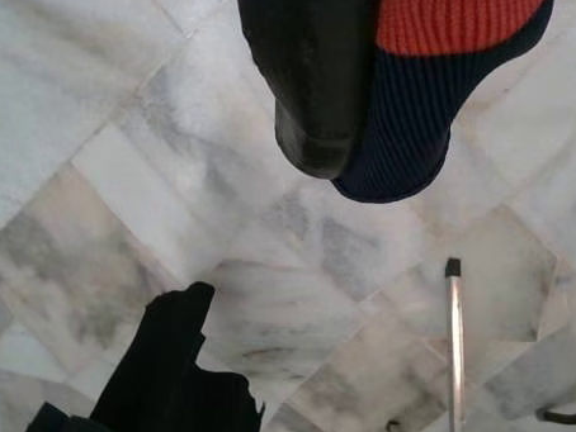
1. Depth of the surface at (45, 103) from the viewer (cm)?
The surface at (45, 103) sits about 80.3 centimetres away.
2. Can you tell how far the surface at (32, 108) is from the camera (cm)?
It's about 80.8 centimetres away.
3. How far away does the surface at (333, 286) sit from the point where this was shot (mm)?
Estimated at 920 millimetres.
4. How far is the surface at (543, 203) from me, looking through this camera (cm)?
Depth: 81.2 centimetres.
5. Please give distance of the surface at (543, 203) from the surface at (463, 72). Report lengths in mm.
Around 853 millimetres, point to point.
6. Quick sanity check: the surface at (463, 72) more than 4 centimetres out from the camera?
Yep
